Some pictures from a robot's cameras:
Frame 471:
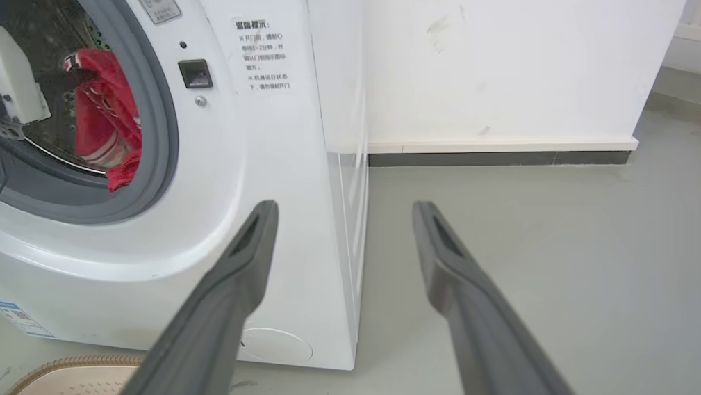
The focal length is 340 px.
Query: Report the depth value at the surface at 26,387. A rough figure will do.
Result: 16 in
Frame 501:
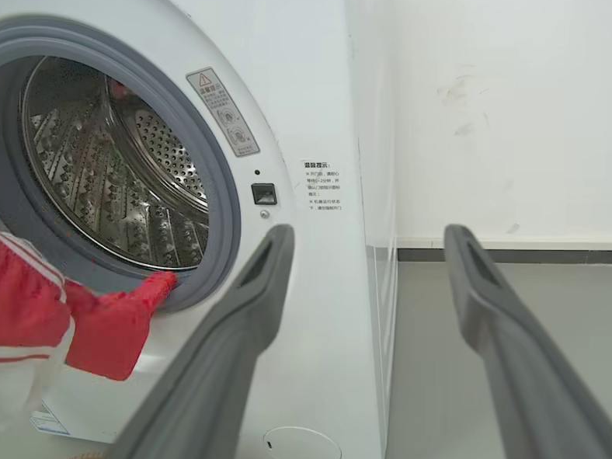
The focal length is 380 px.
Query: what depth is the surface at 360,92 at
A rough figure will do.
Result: 12 in
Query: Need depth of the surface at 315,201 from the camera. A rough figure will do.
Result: 14 in
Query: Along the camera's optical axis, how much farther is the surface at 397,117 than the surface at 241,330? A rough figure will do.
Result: 31 in
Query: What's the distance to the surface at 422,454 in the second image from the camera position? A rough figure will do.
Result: 24 in
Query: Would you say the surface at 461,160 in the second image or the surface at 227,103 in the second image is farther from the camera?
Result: the surface at 461,160 in the second image
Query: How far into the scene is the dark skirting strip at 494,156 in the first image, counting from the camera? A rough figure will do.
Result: 36 in
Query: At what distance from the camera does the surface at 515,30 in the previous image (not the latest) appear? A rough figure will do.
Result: 29 in
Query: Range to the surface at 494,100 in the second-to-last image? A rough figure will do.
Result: 33 in
